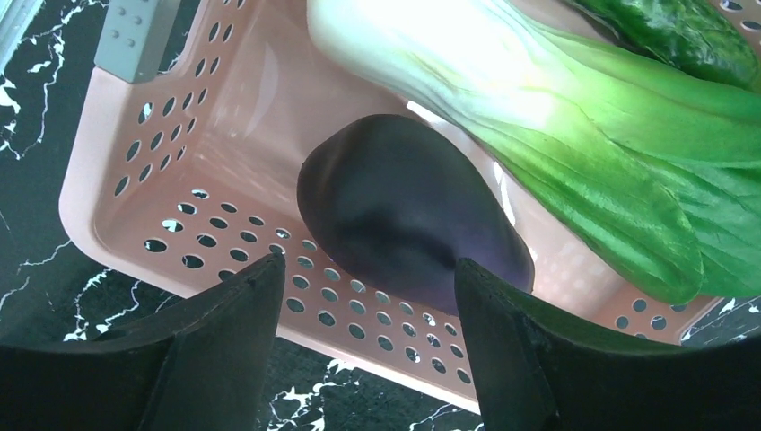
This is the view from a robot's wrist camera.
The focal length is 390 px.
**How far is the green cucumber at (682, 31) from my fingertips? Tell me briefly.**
6.4 inches away.

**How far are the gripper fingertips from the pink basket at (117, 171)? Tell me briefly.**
Around 3.7 inches to the pink basket at (117, 171).

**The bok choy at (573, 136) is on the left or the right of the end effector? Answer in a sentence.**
I'd say right.

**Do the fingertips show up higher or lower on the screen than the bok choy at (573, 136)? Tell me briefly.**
The fingertips are lower in the shot.

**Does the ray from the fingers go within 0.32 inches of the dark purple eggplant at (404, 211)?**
No.

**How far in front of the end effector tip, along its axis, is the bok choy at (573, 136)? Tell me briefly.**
Around 1.4 inches forward.

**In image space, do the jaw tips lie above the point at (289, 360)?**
Yes.

